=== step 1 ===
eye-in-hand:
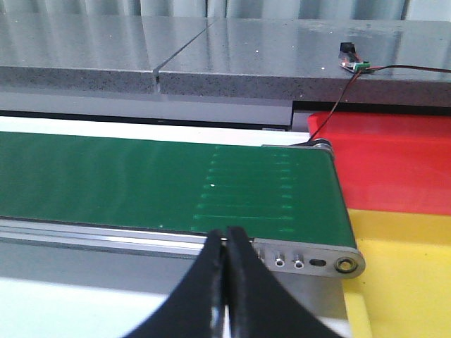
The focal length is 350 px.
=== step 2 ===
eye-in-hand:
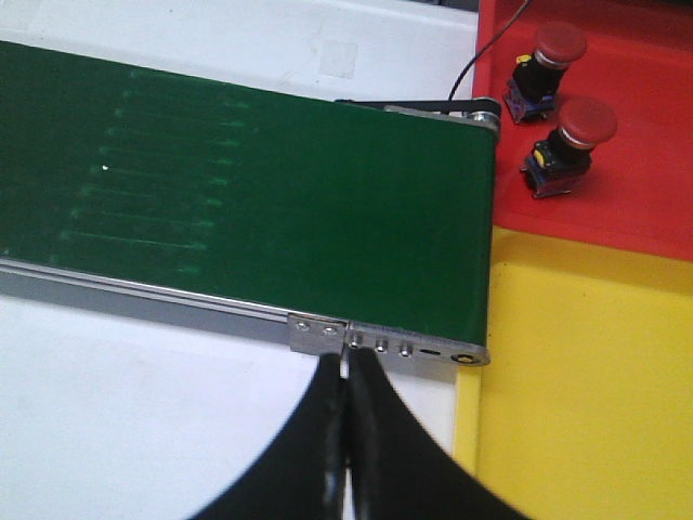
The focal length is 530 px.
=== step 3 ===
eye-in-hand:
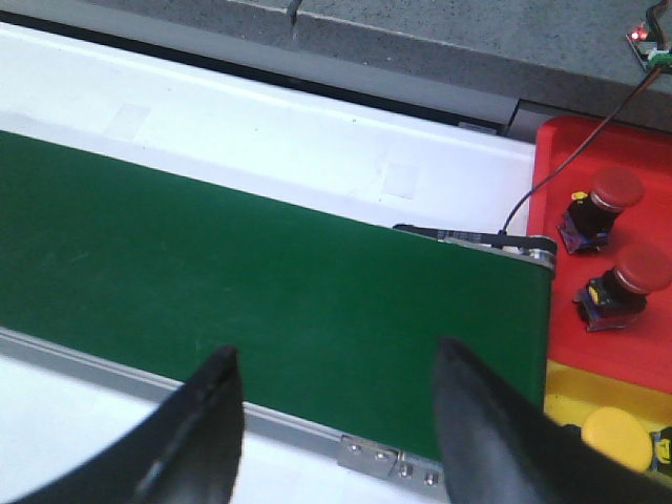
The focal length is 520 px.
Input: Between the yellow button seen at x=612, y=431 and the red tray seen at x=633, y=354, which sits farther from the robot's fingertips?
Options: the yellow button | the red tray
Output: the red tray
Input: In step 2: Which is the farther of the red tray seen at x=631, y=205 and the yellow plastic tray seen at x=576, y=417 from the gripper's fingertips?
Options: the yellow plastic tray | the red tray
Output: the red tray
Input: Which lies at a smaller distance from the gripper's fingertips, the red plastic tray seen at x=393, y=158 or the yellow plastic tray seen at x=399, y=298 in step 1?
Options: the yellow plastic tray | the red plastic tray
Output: the yellow plastic tray
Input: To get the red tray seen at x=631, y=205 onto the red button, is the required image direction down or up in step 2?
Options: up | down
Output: up
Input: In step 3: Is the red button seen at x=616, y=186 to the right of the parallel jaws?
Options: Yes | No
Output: Yes
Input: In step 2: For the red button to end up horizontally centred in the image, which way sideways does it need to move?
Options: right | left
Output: left
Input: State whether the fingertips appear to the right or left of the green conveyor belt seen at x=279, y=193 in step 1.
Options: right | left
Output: left
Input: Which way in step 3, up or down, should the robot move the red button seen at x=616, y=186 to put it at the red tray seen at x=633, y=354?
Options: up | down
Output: down
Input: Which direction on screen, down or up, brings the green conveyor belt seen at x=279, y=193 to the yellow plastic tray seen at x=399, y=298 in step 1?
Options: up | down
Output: down
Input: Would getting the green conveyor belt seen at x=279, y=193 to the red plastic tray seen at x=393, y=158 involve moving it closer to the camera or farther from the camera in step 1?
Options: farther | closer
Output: farther
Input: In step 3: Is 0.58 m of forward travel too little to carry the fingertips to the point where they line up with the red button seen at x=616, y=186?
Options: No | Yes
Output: No
